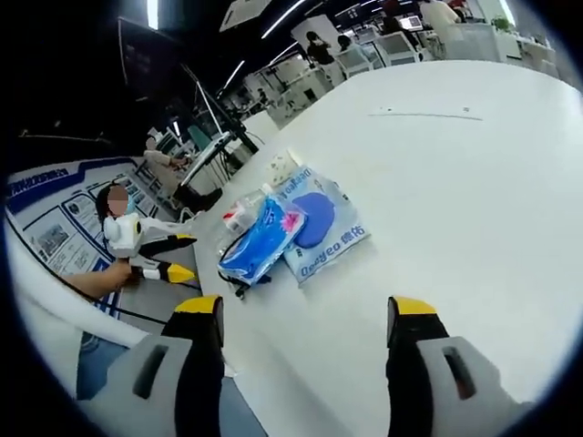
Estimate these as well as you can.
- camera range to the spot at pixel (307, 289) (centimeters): 21.9
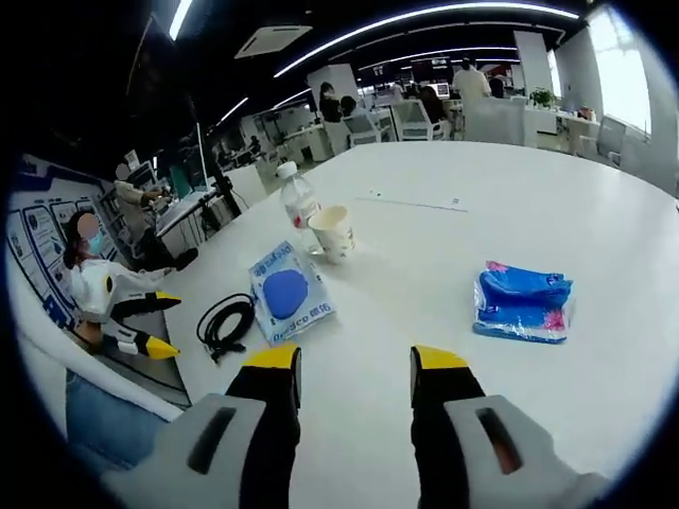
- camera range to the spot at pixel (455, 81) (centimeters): 186.9
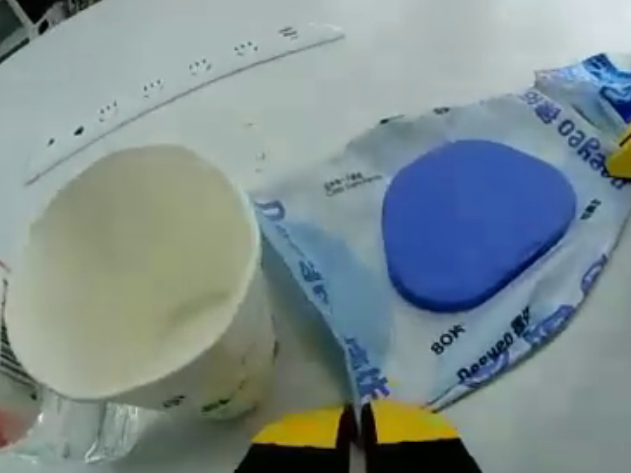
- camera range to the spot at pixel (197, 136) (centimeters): 21.9
